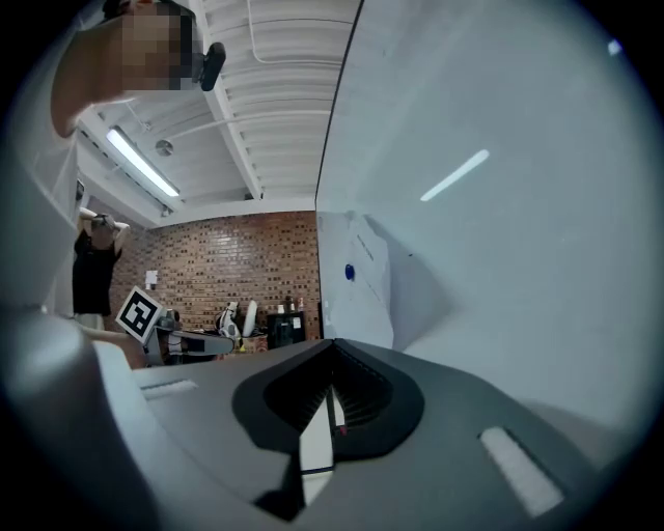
What distance separates the surface at (434, 132) from the camera?
(A) 0.09 m
(B) 0.02 m
(C) 0.06 m
(D) 0.03 m
-> (A)
The surface at (389, 175) and the surface at (245, 253): how much farther off is the second one?
(A) 1.08 m
(B) 1.85 m
-> (B)
Am I right that the surface at (202, 287) is closer to the camera than the surface at (258, 341), or not?
(A) Yes
(B) No
-> (B)
Say whether the surface at (234, 299) sits closer to the lens than the surface at (292, 330) does.
(A) Yes
(B) No
-> (B)
